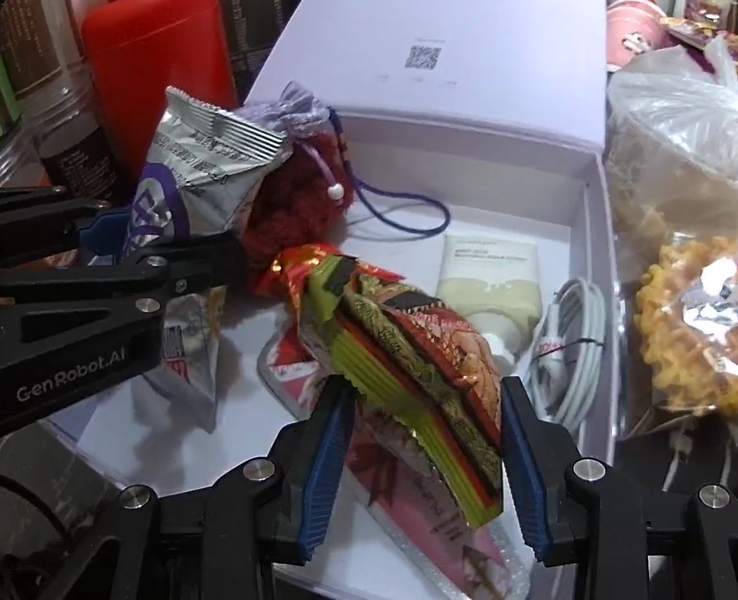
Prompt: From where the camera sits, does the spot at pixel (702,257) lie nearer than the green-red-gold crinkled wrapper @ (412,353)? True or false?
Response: False.

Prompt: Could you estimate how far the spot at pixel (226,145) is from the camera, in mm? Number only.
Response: 133

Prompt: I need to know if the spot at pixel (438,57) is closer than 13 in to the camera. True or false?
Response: True.

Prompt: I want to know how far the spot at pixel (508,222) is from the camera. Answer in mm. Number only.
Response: 240

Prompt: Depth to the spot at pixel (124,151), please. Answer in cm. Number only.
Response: 25.6

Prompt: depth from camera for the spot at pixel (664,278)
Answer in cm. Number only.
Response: 16.0

